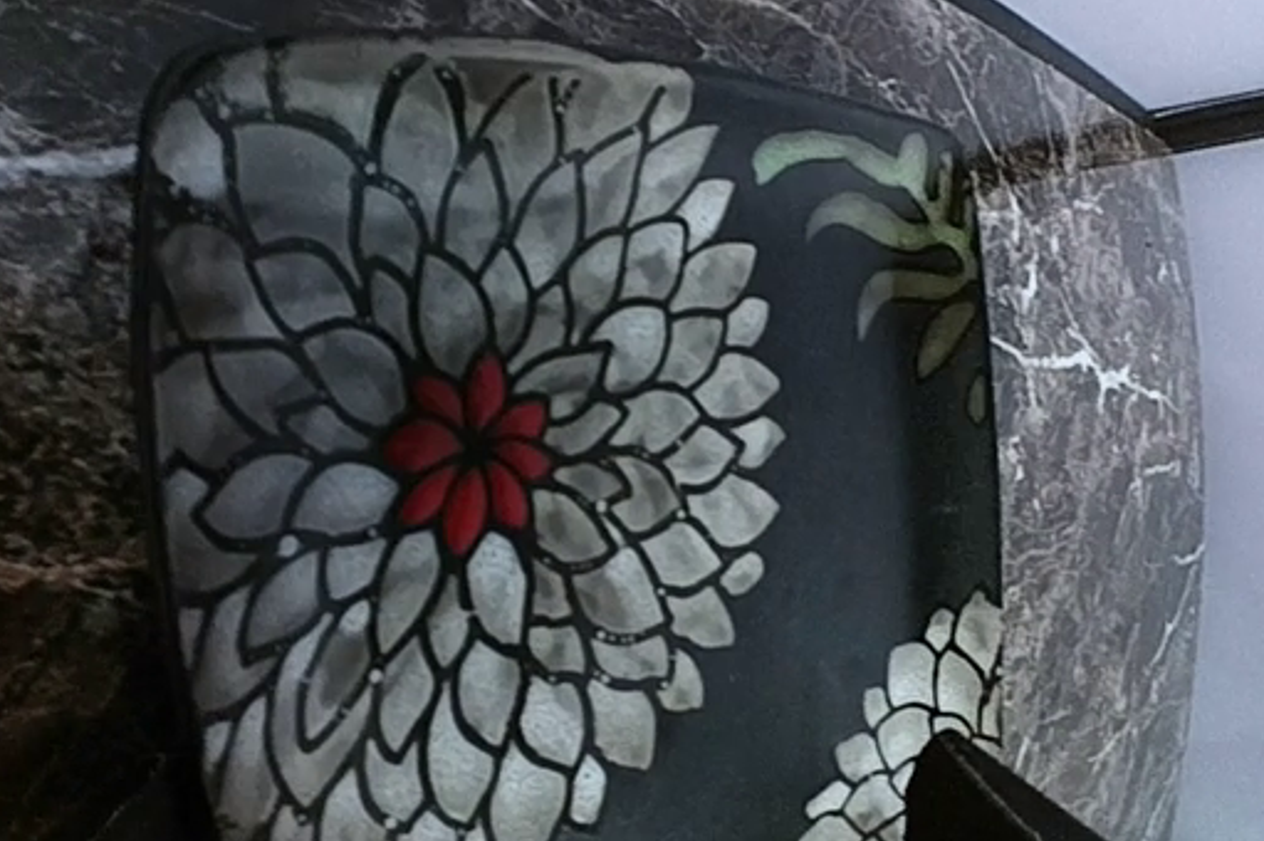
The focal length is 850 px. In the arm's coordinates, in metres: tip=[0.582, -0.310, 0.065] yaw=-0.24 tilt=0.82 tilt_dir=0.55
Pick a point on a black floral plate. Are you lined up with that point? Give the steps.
Black floral plate: at (565, 364)
Going straight down, the gripper lands at: (442, 739)
Gap right in the image ≈ 0.022 m
Gap up in the image ≈ 0.056 m
Image right, in the arm's axes = (cos(yaw), sin(yaw)) = (cos(-0.24), sin(-0.24)) = (0.971, -0.238)
Image up, in the arm's axes = (-sin(yaw), cos(yaw)) = (0.238, 0.971)
Move = gap right · image right + gap up · image up = 0.022 · (0.971, -0.238) + 0.056 · (0.238, 0.971) = (0.035, 0.049) m
Target = tip + move = (0.582, -0.310) + (0.035, 0.049) = (0.617, -0.261) m
Length of the move = √(0.035² + 0.049²) = 0.060 m
Lined up (within 0.02 m)? 0.060 ≥ 0.02, so no
